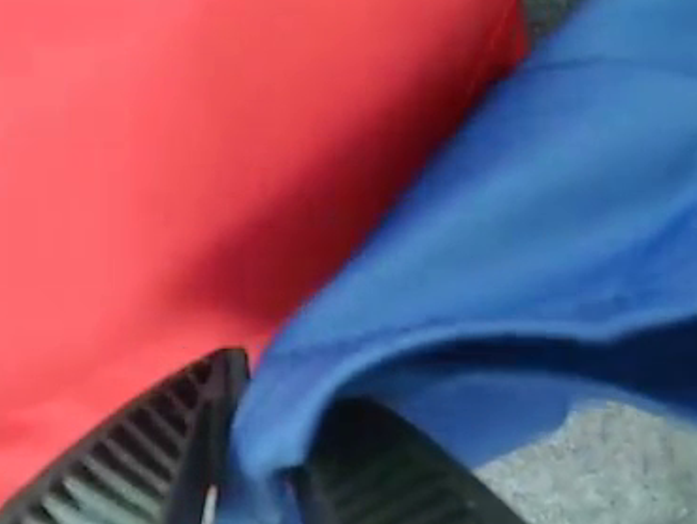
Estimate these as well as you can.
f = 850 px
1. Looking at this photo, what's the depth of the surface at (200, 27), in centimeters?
approx. 12.0 cm
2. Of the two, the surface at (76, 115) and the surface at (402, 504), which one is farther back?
the surface at (76, 115)
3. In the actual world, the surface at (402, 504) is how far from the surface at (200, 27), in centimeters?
approx. 7.0 cm
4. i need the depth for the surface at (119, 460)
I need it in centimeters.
approx. 10.2 cm
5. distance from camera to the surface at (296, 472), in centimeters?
approx. 11.4 cm
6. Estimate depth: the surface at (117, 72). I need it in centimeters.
approx. 11.9 cm
